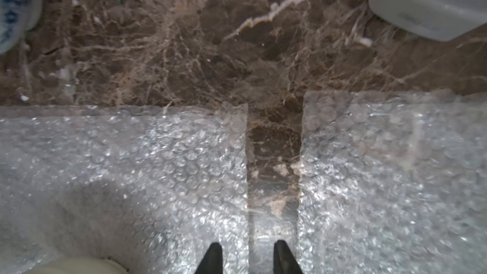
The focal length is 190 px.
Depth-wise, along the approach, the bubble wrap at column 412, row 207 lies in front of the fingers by 3.4 centimetres.
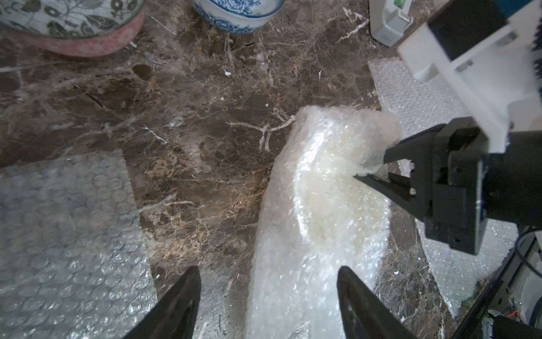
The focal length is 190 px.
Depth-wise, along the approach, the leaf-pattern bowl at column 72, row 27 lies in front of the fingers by 13.7 centimetres.
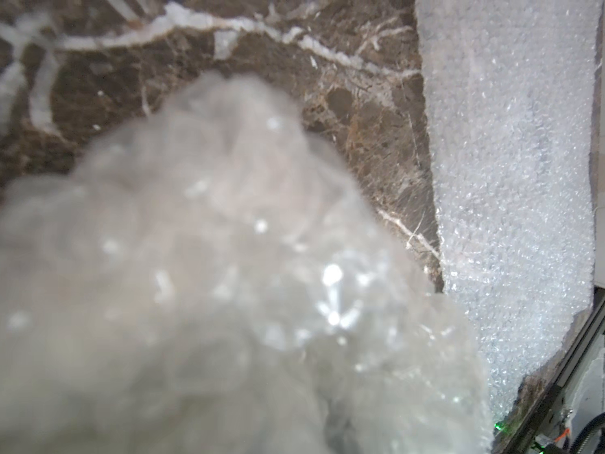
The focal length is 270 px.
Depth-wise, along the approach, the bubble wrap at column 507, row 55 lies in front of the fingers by 18.2 centimetres.
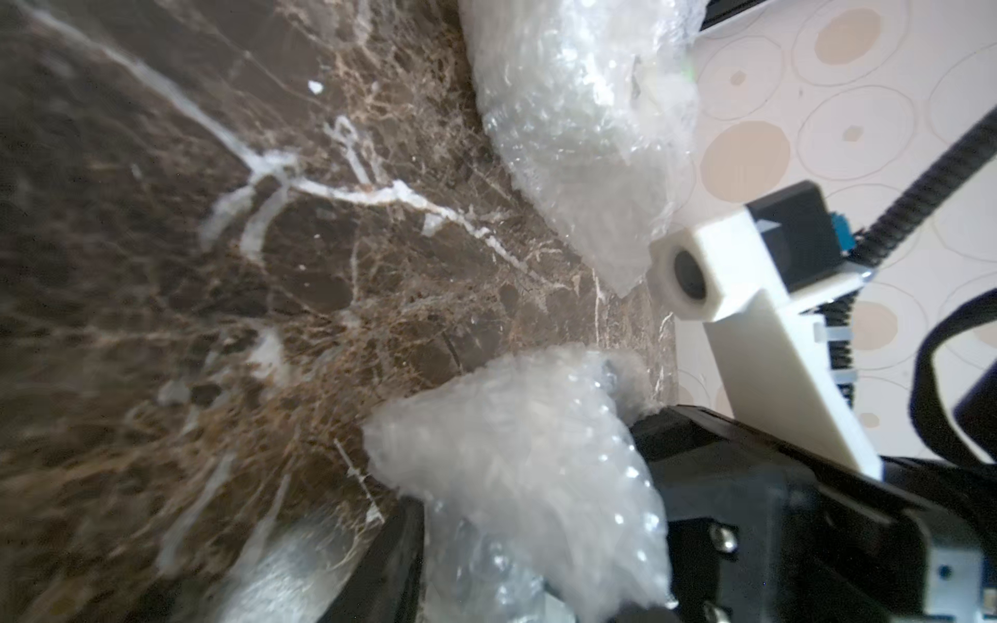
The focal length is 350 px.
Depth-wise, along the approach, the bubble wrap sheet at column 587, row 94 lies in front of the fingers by 7.6 centimetres.
